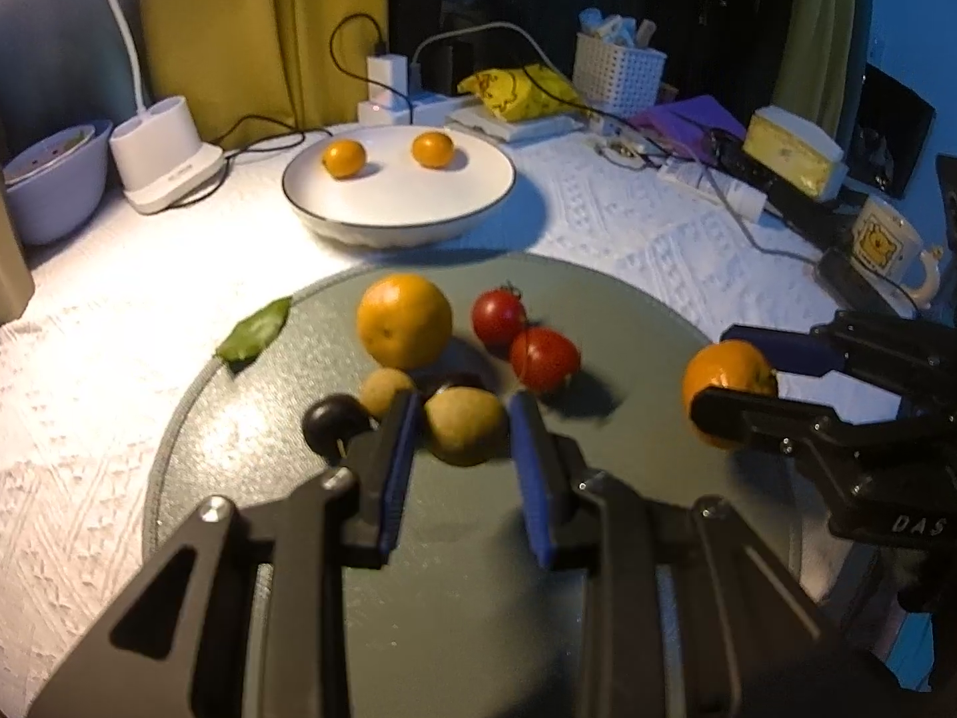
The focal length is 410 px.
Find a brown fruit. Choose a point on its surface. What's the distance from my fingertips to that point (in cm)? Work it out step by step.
Where the fingertips would meet: pixel (460, 408), depth ~ 13.1 cm
Brown fruit: pixel (464, 425), depth ~ 11.3 cm
Forward = object depth - fingertip depth = 11.3 - 13.1 = -1.8 cm
Right of the fingertips ~ 0.1 cm
Down from the fingertips ~ 0.1 cm
Straight-line distance = sqrt(forward**2 + right**2 + down**2) = sqrt((-1.8)**2 + 0.1**2 + 0.1**2) = 1.8 cm
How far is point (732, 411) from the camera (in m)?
0.11
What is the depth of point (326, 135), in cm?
41.4
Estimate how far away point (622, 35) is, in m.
0.42
